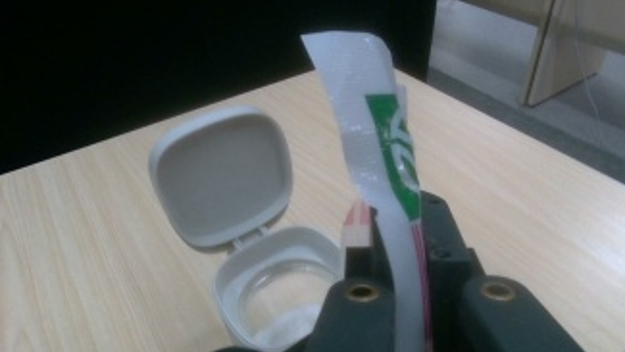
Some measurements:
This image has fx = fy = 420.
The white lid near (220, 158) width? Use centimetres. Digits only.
7.4
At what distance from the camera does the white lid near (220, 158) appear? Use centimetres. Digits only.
22.2
